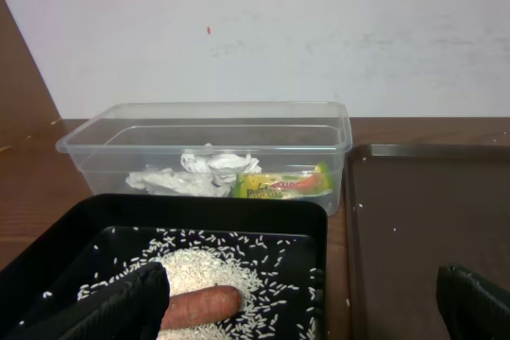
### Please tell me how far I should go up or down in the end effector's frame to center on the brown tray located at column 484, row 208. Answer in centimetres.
Down by 13.2 cm.

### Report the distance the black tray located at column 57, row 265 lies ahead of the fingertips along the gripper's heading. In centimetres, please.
15.3 cm.

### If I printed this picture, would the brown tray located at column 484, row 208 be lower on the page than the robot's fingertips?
No.

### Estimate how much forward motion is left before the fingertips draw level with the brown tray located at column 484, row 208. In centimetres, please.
24.2 cm.

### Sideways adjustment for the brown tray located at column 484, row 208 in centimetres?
Right by 22.3 cm.

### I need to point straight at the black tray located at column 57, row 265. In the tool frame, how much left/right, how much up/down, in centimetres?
Left by 23.7 cm, then down by 14.1 cm.

